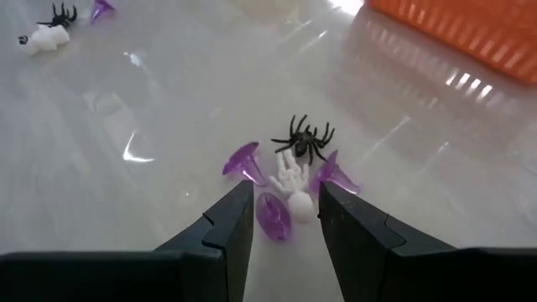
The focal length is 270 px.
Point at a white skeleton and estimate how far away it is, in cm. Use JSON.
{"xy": [294, 176], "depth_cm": 13.7}
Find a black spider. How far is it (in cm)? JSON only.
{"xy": [303, 139], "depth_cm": 14.9}
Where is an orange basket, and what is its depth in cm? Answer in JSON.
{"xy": [485, 26], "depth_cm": 14.6}
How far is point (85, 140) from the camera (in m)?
0.16
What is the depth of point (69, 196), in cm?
14.3
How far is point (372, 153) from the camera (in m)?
0.14
